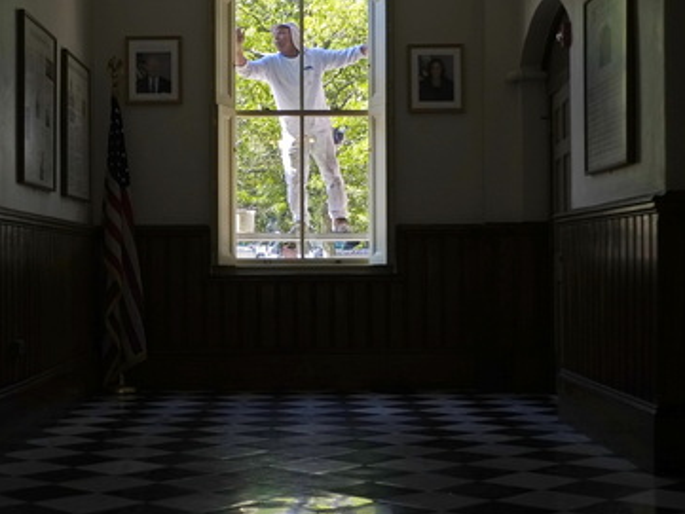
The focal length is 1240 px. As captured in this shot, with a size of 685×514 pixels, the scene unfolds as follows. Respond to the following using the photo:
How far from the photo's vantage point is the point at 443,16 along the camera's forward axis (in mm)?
9166

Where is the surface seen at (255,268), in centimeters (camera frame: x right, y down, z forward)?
(-64, 8, 912)

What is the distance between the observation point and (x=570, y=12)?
292 inches

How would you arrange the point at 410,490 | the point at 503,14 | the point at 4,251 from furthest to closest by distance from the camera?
1. the point at 503,14
2. the point at 4,251
3. the point at 410,490

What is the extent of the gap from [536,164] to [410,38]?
4.25 feet

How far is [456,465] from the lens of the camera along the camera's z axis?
5.44m

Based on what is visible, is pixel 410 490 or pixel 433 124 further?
pixel 433 124

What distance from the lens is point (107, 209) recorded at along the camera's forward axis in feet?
28.3

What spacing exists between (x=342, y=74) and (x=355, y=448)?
4098 mm

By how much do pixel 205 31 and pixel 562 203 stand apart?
9.42 ft

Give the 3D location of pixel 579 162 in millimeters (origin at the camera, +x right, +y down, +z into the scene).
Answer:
(1318, -526, 6985)

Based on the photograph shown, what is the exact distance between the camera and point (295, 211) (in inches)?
367

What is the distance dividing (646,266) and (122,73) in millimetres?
4752

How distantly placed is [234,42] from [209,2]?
349 mm

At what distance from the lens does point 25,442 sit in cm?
614

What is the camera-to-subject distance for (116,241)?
8.56 meters

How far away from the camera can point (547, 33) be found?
8629 mm

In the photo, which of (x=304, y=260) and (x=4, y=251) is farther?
(x=304, y=260)

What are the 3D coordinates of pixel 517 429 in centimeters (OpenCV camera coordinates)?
(95, 94, 675)

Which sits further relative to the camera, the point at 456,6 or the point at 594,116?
the point at 456,6

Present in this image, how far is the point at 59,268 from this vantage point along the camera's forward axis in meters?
7.41

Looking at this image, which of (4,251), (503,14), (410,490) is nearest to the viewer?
(410,490)

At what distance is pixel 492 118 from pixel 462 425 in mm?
2895
